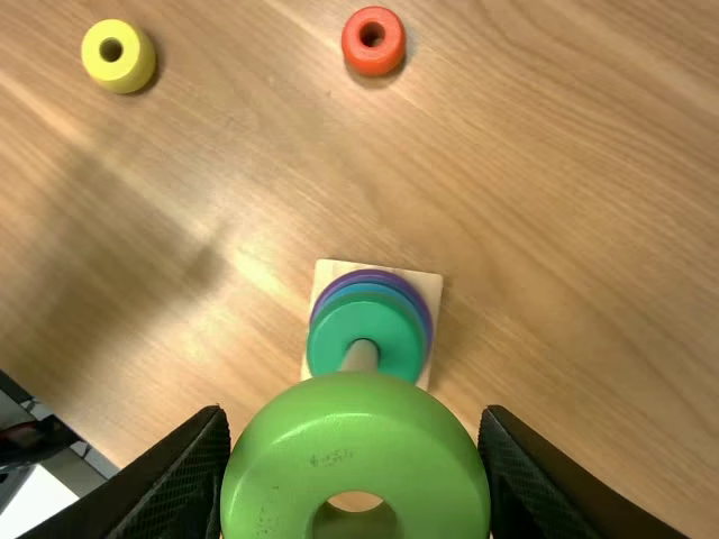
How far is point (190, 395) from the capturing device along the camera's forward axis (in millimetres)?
317

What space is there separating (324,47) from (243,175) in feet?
0.35

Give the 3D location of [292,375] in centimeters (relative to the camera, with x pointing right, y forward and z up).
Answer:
(-4.3, 31.1, -7.4)

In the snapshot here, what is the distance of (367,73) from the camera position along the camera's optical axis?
29.6 cm

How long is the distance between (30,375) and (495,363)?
344mm

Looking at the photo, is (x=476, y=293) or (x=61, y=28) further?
(x=61, y=28)

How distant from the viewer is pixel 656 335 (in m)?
0.29

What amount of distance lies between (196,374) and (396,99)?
9.57 inches

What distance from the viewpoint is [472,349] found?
301 millimetres

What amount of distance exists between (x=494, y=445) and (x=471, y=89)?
0.896ft

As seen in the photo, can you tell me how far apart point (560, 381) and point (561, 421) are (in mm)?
28

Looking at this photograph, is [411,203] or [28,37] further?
[28,37]

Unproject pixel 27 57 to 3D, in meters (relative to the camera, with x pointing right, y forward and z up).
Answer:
(-0.245, 0.325, 0.162)

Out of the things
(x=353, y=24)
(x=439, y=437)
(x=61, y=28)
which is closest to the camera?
(x=439, y=437)

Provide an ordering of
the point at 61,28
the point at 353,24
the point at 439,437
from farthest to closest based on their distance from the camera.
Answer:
the point at 61,28 → the point at 353,24 → the point at 439,437

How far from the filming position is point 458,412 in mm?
302

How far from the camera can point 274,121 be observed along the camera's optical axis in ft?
1.02

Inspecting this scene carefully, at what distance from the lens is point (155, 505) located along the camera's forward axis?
63 millimetres

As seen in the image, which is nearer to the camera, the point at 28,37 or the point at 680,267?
the point at 680,267

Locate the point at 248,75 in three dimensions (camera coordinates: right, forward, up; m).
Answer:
(-0.074, 0.312, 0.141)

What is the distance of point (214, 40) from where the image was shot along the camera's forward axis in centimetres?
31.4

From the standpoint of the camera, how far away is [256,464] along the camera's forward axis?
3.10 inches

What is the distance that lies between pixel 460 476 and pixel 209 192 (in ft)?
0.93
